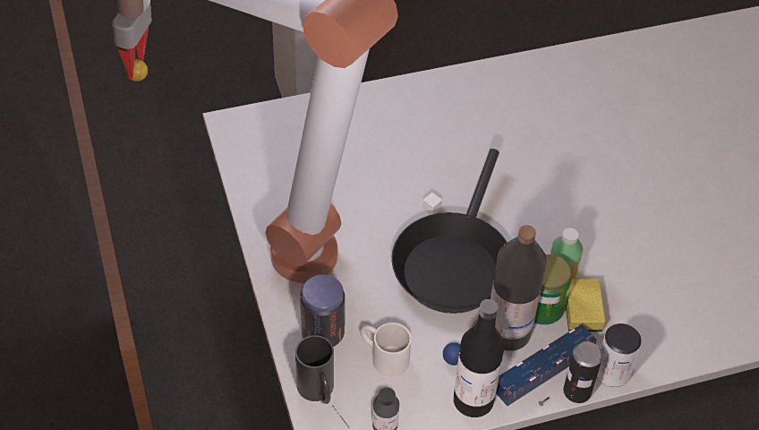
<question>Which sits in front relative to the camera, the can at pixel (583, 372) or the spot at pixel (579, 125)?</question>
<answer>can at pixel (583, 372)</answer>
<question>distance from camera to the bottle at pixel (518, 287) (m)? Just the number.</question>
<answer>2.28</answer>
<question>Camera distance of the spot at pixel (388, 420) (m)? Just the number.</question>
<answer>2.28</answer>
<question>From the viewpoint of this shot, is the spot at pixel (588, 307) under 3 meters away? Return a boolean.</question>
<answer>true</answer>
